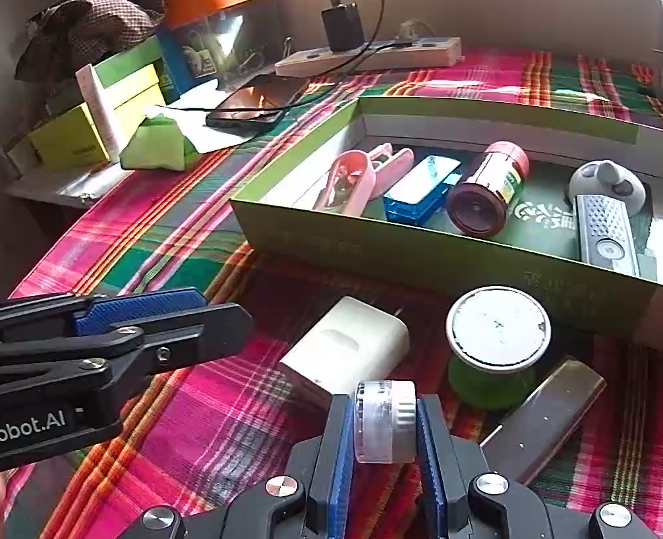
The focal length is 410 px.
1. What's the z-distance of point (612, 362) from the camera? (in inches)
5.0 inches
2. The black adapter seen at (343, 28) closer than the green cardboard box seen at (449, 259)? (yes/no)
No
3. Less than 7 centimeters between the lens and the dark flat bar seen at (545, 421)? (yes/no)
No
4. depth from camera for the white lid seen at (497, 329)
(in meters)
0.118 meters
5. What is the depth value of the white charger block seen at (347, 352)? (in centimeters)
14.2 centimeters
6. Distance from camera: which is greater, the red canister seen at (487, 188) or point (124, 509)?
The red canister seen at (487, 188)
